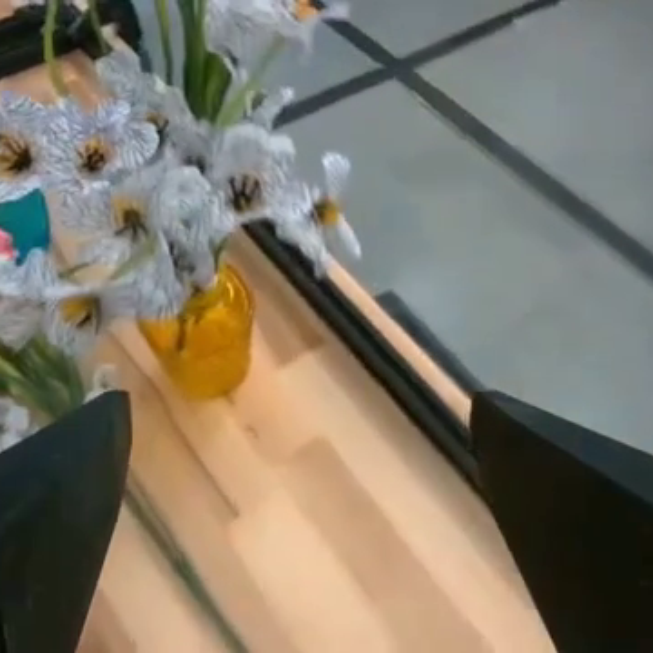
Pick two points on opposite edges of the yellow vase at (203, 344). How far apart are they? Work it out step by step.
Real size ≈ 7.1 cm
Endpoints: (165, 370), (254, 310)
Size in pixels = √((254 − 165)² + (370 − 310)²) = 107 px
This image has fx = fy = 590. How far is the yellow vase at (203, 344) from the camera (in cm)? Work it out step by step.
Distance from the camera = focal length × real size ÷ size in pixels = 590 × 7.1 ÷ 107 = 39.1 cm
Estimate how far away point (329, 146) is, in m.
1.76
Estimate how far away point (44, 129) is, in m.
0.25
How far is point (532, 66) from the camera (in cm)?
192.2
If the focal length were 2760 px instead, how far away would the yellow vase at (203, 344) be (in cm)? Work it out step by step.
Distance from the camera = focal length × real size ÷ size in pixels = 2760 × 7.1 ÷ 107 = 183.1 cm
